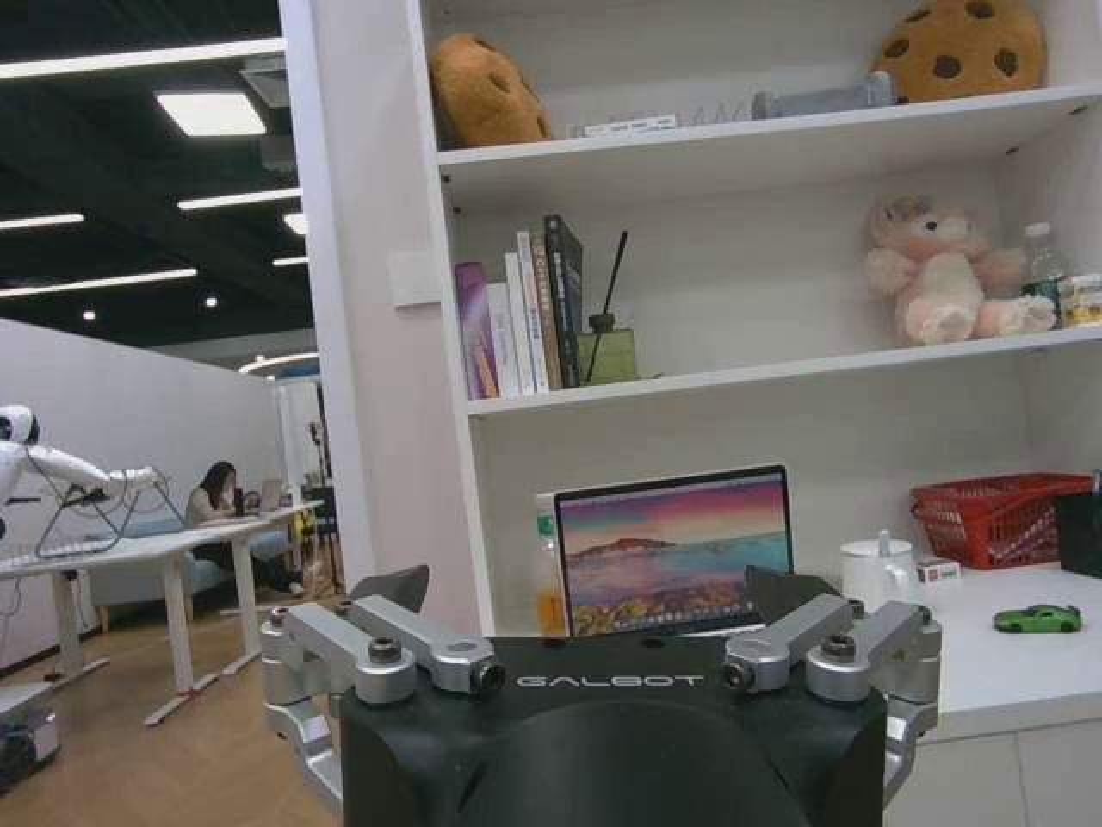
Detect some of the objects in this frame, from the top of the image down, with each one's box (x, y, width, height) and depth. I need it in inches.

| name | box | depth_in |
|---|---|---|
| brown cookie pillow | [873, 0, 174, 103] | 42.4 |
| brown cookie pillow | [430, 33, 123, 113] | 36.6 |
| pink plush toy | [866, 196, 190, 149] | 42.4 |
| book | [544, 215, 40, 173] | 38.9 |
| clear water bottle | [1023, 222, 46, 105] | 41.9 |
| green reed diffuser | [577, 229, 62, 157] | 41.3 |
| book | [517, 231, 32, 162] | 38.7 |
| book | [530, 233, 33, 156] | 38.7 |
| book | [505, 252, 31, 143] | 38.5 |
| book | [455, 262, 44, 138] | 38.8 |
| book | [486, 283, 34, 115] | 38.7 |
| laptop | [539, 465, 253, 171] | 33.8 |
| red plastic basket | [913, 474, 179, 95] | 39.8 |
| laptop | [258, 479, 26, 34] | 218.6 |
| clear water bottle | [534, 512, 32, 125] | 37.4 |
| white mug | [842, 531, 76, 82] | 32.3 |
| green toy car | [994, 605, 89, 29] | 29.6 |

